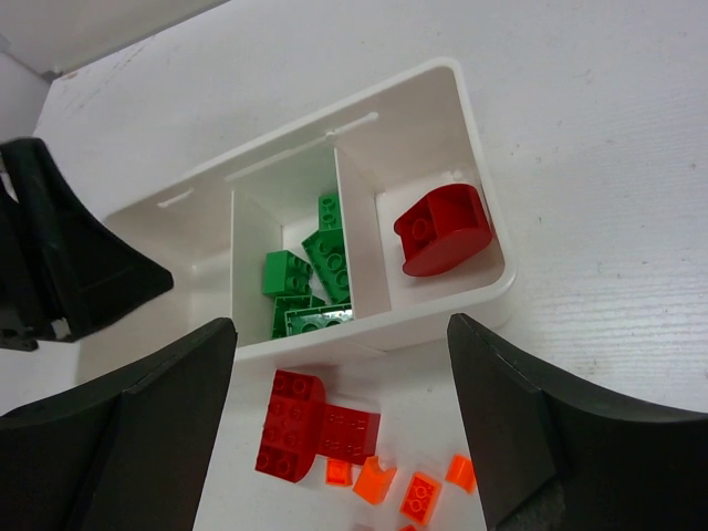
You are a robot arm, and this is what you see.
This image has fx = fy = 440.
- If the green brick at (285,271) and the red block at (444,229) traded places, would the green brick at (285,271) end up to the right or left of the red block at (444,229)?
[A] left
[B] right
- [B] right
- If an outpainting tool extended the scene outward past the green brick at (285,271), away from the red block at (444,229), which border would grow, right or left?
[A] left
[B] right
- [A] left
